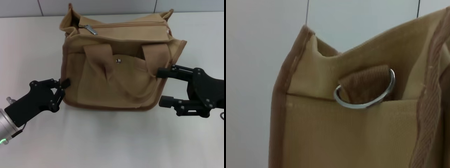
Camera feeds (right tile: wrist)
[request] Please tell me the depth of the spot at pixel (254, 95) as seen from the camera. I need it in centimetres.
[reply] approx. 51.2 cm
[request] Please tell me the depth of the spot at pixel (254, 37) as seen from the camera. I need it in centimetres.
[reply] approx. 49.7 cm
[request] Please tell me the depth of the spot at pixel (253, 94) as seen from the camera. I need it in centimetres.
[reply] approx. 51.1 cm
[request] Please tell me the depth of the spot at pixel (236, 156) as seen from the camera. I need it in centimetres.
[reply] approx. 50.9 cm
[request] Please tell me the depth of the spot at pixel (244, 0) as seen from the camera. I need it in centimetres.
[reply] approx. 47.6 cm
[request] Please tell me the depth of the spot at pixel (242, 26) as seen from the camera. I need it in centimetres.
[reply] approx. 48.0 cm
